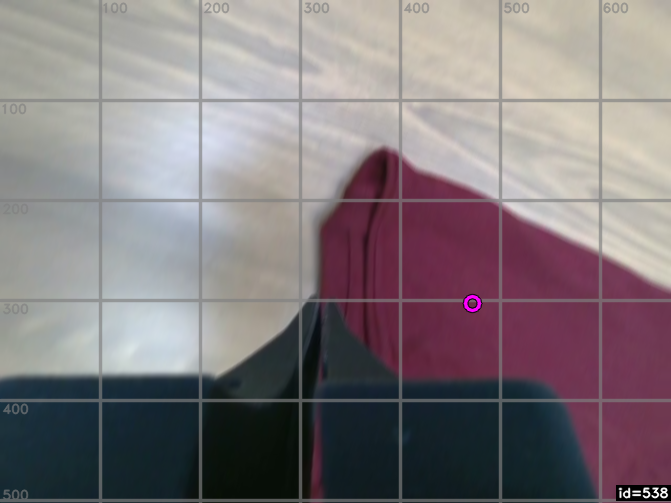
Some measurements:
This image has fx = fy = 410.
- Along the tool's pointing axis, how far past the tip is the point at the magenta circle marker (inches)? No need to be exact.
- 2 in
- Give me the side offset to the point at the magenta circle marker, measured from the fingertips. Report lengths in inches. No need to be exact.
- Right 3 in
